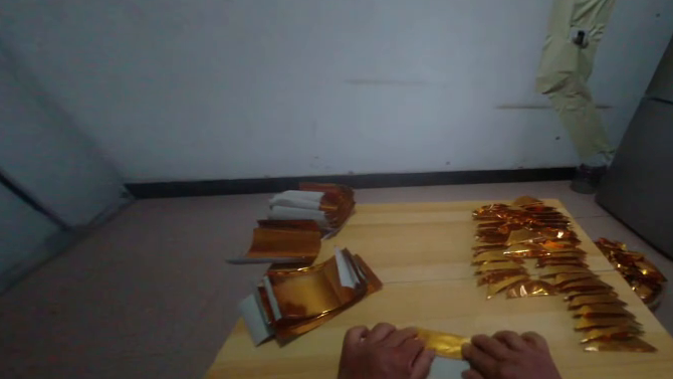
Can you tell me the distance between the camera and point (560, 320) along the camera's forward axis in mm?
355

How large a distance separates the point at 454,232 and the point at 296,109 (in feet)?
4.265

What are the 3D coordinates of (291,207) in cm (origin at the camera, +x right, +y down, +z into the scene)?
(-7.6, 4.6, 66.1)

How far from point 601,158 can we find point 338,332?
6.057 ft

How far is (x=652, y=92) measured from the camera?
2.879 feet

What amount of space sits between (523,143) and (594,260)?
4.189 feet

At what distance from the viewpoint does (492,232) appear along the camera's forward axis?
55.5 cm

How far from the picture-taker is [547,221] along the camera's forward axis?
553mm

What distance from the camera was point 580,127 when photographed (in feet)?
4.579

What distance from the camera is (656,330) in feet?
0.981

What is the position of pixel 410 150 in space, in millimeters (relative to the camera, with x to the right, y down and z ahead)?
(377, -279, 1690)

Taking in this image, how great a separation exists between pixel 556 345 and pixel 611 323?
3.79 inches

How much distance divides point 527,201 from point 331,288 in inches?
19.76

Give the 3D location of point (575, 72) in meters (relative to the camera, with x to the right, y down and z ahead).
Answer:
(1.039, -0.727, 1.208)

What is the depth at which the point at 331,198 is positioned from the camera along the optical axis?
707mm

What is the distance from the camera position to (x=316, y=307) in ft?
1.559

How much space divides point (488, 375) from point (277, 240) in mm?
485

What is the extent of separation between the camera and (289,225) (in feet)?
2.263
